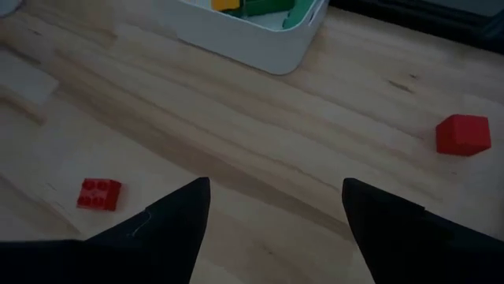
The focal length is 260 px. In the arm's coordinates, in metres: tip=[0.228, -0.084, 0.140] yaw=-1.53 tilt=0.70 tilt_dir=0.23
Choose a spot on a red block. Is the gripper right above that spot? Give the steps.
Red block: pixel (462, 132)
Where the gripper would land: (289, 212)
Offset right in the image ≈ 0.162 m
Offset up in the image ≈ 0.068 m
Image right, in the arm's axes = (cos(yaw), sin(yaw)) = (cos(-1.53), sin(-1.53)) = (0.041, -0.999)
Image up, in the arm's axes = (-sin(yaw), cos(yaw)) = (0.999, 0.041)
Move = offset right × image right + offset up × image up = 0.162 × (0.041, -0.999) + 0.068 × (0.999, 0.041) = (0.075, -0.159) m
Target = tip + move = (0.228, -0.084) + (0.075, -0.159) = (0.303, -0.243) m
Length of the move = √(0.075² + (-0.159)²) = 0.176 m
Lined up (within 0.02 m)? 0.176 ≥ 0.02, so no
